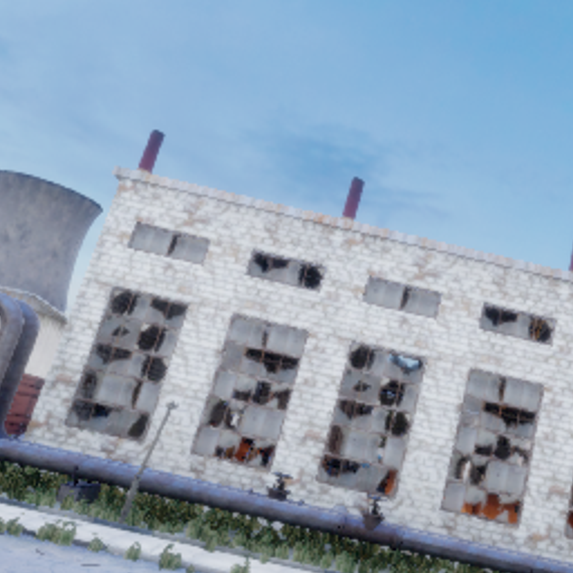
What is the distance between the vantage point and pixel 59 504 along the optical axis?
22224 mm

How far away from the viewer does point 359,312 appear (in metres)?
27.1

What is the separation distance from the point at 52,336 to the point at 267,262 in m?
36.5

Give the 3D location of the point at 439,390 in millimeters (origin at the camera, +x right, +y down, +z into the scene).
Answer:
(5792, 3864, 25979)

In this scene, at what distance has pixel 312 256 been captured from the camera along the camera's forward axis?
27842 mm

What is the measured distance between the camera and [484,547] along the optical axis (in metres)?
20.6

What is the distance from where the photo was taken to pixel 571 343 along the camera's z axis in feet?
83.9

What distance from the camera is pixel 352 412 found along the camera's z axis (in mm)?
44280

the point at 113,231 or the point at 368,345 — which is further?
the point at 113,231

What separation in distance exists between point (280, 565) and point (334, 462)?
35.9ft

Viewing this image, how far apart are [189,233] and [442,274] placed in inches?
383

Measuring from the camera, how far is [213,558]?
18495 millimetres

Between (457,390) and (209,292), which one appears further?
(209,292)

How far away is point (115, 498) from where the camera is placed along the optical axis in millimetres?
23200

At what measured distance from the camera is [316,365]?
1058 inches

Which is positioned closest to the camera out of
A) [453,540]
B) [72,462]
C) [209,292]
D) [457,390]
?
[453,540]

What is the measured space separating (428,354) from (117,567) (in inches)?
549

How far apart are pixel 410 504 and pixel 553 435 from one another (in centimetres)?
574

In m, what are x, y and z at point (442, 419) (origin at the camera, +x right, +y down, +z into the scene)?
(5.81, 4.88, 25.73)

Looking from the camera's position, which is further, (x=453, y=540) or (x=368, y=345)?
(x=368, y=345)

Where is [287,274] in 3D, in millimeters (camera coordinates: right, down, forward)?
(455, -653, 38989)

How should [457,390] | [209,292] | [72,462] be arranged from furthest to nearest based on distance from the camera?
1. [209,292]
2. [457,390]
3. [72,462]

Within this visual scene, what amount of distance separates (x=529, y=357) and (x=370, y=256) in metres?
7.17
